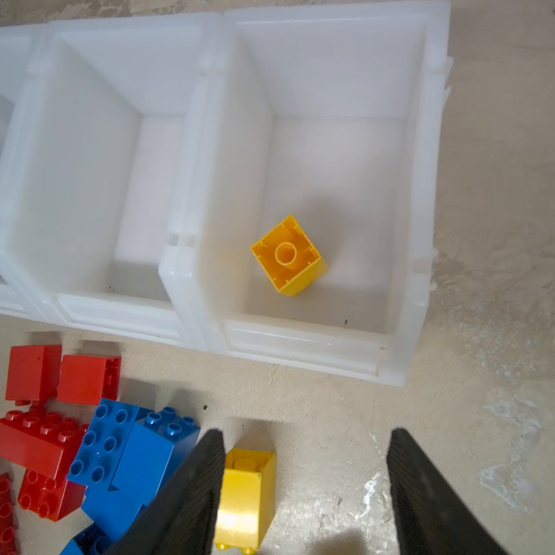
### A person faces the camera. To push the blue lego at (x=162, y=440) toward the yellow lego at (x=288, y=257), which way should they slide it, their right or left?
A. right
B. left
B

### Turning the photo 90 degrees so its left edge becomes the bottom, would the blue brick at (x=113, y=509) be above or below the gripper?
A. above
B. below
B

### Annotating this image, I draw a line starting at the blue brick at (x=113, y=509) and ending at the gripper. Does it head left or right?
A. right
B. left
A

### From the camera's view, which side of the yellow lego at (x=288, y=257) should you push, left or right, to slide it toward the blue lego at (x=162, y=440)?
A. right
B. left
A

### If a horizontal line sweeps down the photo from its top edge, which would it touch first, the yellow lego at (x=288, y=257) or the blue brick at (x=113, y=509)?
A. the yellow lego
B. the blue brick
A

